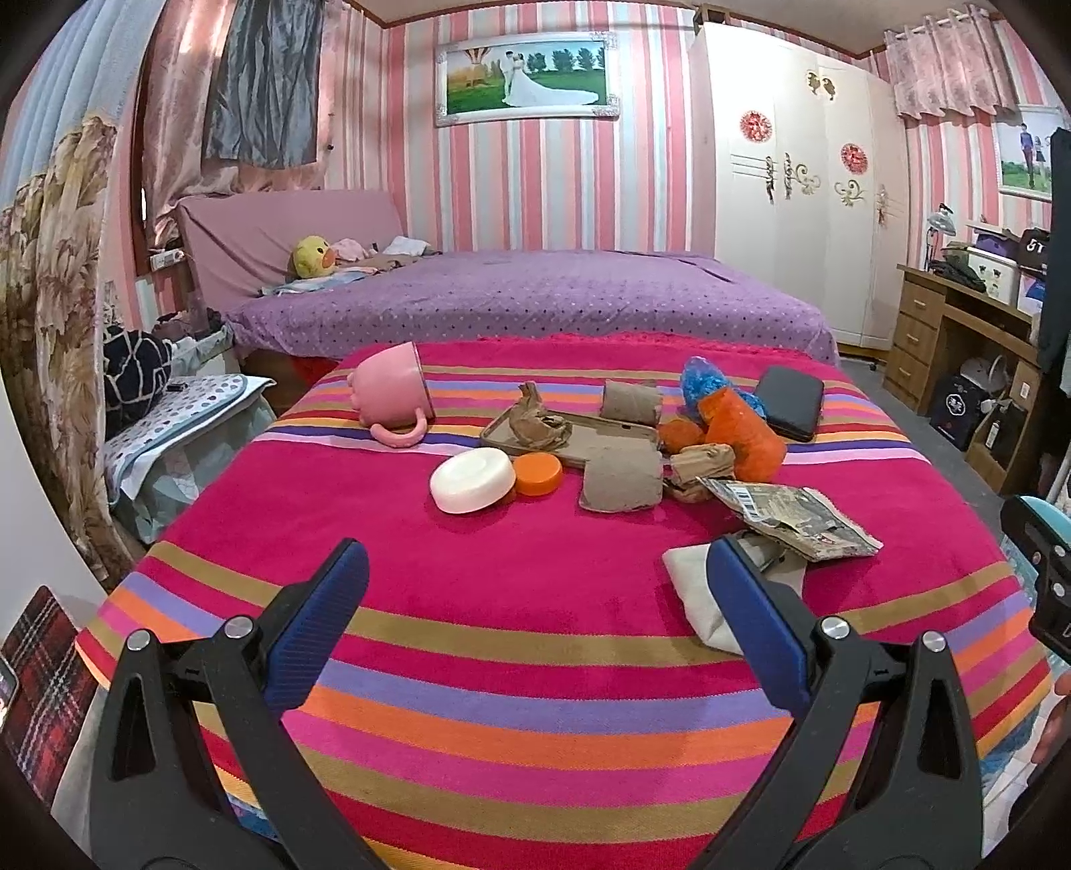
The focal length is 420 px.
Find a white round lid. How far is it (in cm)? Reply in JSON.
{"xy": [472, 479], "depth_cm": 27.4}
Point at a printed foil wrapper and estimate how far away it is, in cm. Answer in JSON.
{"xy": [796, 512], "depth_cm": 24.1}
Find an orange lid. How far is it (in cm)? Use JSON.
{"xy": [539, 474], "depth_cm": 30.2}
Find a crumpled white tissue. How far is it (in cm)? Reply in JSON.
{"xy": [696, 589], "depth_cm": 18.5}
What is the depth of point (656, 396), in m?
0.37
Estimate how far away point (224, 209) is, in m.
1.20
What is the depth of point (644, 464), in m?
0.28
